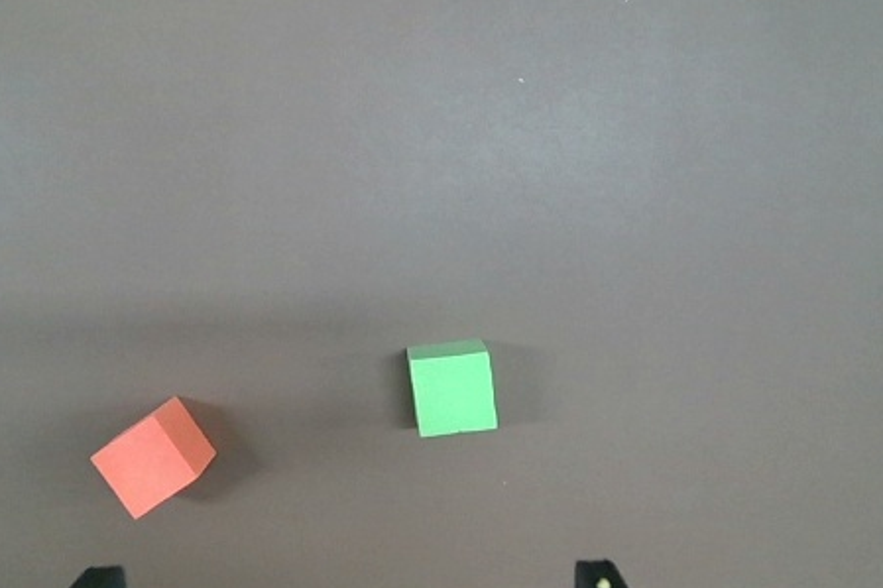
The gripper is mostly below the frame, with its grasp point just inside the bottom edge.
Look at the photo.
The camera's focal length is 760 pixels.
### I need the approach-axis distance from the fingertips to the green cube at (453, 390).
39.5 cm

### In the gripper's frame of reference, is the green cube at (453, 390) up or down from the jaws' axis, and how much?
5.6 cm down

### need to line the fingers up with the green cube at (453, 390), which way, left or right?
right

